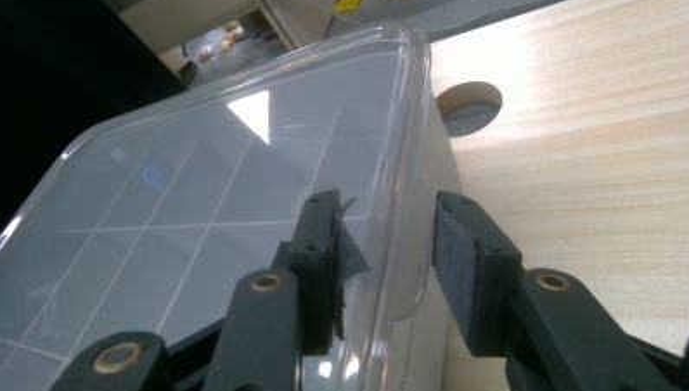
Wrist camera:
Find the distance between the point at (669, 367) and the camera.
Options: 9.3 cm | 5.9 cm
5.9 cm
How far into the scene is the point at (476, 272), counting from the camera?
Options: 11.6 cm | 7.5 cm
7.5 cm
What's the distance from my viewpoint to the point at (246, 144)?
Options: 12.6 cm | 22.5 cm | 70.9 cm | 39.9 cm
22.5 cm
